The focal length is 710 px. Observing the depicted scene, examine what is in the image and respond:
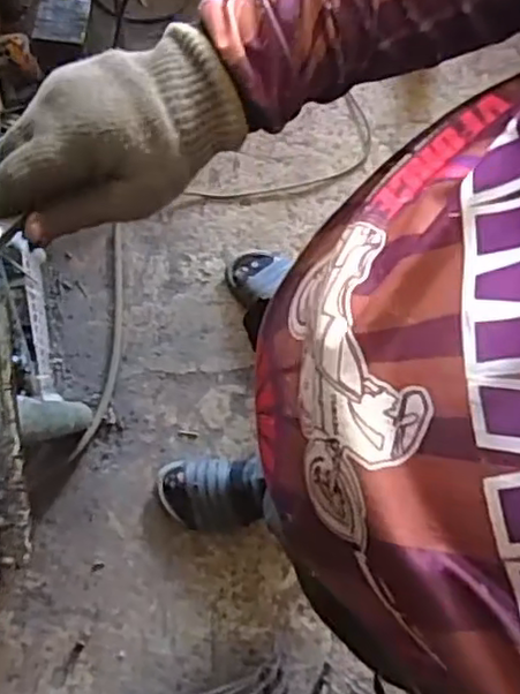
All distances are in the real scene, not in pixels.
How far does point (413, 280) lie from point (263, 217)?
1.065 m

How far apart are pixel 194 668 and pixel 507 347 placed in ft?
3.702

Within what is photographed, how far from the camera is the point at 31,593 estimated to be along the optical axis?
1216mm

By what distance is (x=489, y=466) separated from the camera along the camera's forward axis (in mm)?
256

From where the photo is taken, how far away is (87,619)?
1225mm

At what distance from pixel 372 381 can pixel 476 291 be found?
0.160 feet

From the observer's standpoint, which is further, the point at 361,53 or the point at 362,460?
the point at 361,53

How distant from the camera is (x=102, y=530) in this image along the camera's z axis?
1.242 metres

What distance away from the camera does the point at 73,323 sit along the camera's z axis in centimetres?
124.1

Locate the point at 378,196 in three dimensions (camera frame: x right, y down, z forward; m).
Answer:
(0.052, -0.069, 0.323)

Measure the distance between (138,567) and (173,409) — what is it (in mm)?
254

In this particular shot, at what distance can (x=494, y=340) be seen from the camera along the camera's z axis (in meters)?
0.259

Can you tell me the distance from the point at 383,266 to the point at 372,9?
0.133 metres

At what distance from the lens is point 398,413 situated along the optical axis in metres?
0.277

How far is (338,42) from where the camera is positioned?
0.339 meters

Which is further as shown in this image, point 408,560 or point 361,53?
point 361,53

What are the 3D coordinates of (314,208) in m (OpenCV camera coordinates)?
(0.098, -0.264, 1.334)

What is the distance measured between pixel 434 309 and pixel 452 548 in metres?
0.077

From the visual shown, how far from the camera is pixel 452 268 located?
0.888ft

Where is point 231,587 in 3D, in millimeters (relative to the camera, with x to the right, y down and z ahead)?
(-60, 373, 1275)
